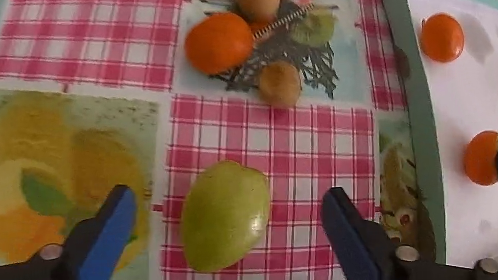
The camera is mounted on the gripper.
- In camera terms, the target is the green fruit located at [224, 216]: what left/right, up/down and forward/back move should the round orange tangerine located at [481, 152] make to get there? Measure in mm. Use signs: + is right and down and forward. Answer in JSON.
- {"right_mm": -172, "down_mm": 13, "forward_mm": -36}
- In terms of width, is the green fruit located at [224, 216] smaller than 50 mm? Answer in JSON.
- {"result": true}
